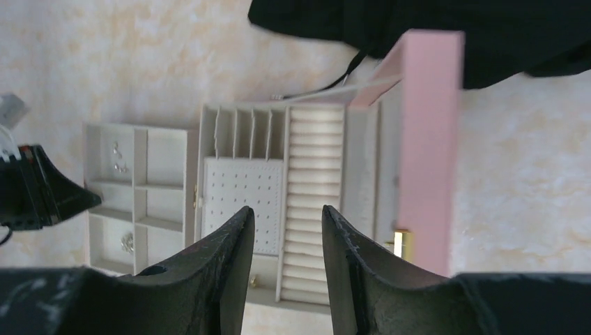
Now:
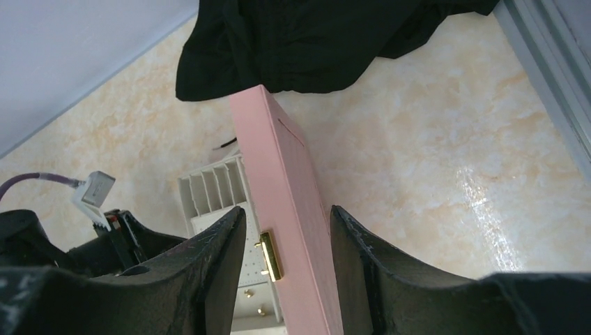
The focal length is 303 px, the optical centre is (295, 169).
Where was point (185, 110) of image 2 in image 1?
[250, 37]
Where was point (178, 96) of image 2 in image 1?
[249, 15]
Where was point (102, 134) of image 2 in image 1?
[124, 24]
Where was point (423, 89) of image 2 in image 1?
[545, 122]
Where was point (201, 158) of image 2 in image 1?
[252, 101]
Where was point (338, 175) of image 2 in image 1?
hidden
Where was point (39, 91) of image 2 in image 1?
out of view
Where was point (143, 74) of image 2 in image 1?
out of view
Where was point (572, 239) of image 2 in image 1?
out of view
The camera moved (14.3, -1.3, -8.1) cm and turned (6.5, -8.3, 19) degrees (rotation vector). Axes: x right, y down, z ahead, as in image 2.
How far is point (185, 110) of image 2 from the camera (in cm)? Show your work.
Same point in image 1: (250, 37)
Lens distortion: small
Corrected for the turn = (250, 37) rotated by (-6.5, 8.3, -19) degrees = (262, 91)
Shift in x = 262 - 185 = 77 px
Pixels from centre = 262 - 295 = -33 px
Depth = (focal length · move right - pixels from centre · move ahead) / shift = (303 · 14.3 - (-33) · (-8.1)) / 77 = (4332.9 - 267.3) / 77 = 4065.6 / 77 = 52.8 cm
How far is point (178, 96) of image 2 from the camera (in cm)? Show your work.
Same point in image 1: (249, 15)
Lens distortion: small
Corrected for the turn = (249, 15) rotated by (-6.5, 8.3, -19) degrees = (255, 73)
Shift in x = 255 - 178 = 77 px
Pixels from centre = 255 - 295 = -40 px
Depth = (focal length · move right - pixels from centre · move ahead) / shift = (303 · 14.3 - (-40) · (-8.1)) / 77 = (4332.9 - 324) / 77 = 4008.9 / 77 = 52.1 cm
